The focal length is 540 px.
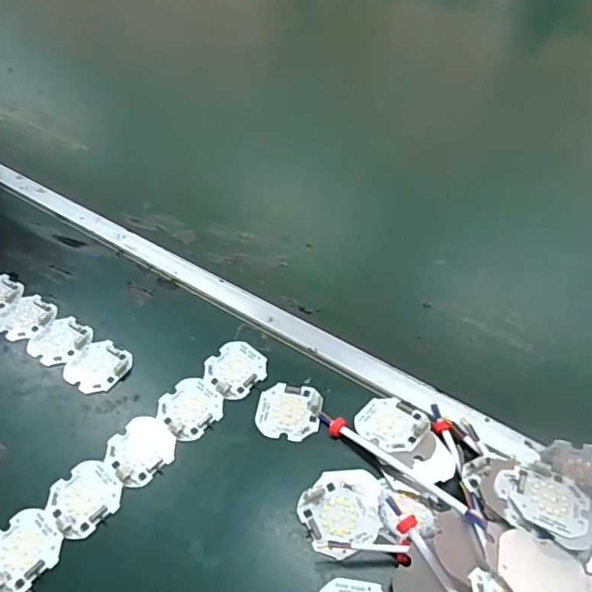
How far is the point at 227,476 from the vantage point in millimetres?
381

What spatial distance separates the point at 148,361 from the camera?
1.466 ft

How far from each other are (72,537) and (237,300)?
0.750 ft

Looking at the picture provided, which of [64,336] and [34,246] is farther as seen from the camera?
[34,246]

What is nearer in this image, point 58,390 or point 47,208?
point 58,390

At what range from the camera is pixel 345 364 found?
44.2cm

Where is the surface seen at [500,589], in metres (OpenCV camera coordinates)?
(0.115, 0.164, 0.304)

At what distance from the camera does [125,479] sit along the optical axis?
0.38m

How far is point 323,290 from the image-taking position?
517 millimetres

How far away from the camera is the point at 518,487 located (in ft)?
1.15

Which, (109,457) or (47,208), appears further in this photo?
(47,208)

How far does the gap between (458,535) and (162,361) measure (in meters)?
0.26

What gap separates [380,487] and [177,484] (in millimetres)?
141

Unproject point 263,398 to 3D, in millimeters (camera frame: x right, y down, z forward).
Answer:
(-26, 80, 422)

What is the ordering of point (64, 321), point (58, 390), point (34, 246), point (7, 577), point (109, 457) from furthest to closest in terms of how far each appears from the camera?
1. point (34, 246)
2. point (64, 321)
3. point (58, 390)
4. point (109, 457)
5. point (7, 577)

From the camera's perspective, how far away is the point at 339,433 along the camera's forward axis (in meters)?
0.39

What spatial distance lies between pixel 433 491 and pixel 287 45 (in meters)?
1.86

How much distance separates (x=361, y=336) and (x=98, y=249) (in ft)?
0.91

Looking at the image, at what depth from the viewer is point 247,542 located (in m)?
0.35

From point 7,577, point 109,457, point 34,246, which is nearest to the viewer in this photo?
point 7,577

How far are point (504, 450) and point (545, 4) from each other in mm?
2618

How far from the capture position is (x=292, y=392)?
0.42 metres

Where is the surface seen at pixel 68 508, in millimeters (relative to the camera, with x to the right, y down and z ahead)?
(-155, 146, 363)
